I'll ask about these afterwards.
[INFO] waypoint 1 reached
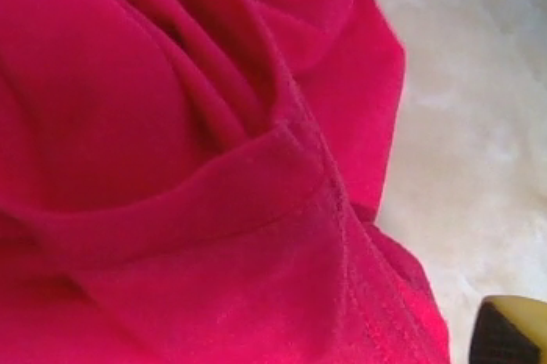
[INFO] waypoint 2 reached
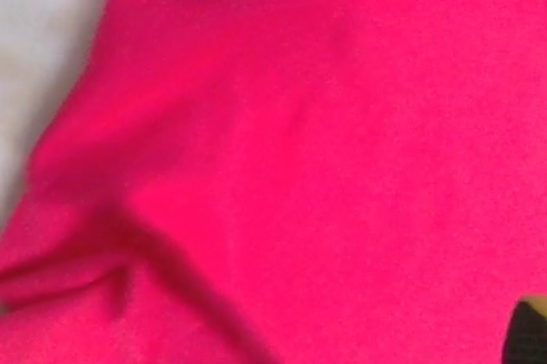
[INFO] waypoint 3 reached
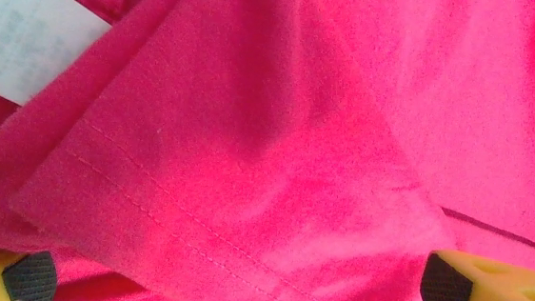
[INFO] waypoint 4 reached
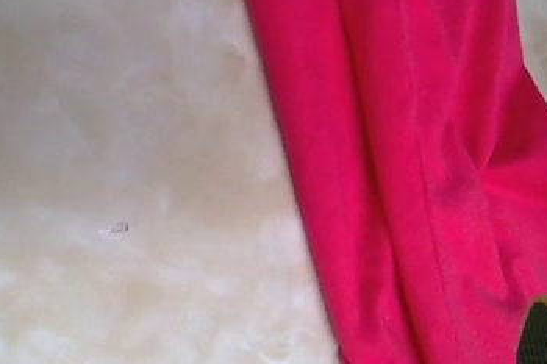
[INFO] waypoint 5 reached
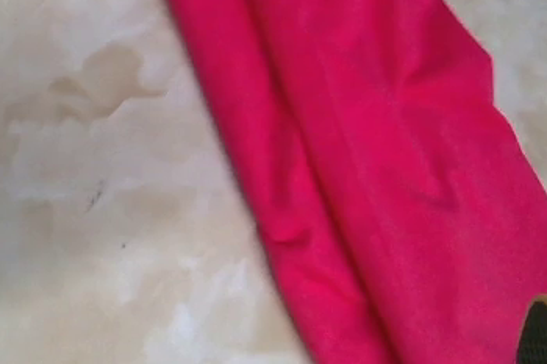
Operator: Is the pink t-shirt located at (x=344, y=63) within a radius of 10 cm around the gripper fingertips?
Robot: no
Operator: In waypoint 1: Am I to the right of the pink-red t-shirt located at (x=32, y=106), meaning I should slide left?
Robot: yes
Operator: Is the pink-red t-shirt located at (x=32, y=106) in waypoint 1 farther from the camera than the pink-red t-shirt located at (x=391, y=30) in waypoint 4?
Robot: no
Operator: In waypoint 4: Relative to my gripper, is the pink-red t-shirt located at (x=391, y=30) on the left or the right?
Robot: right
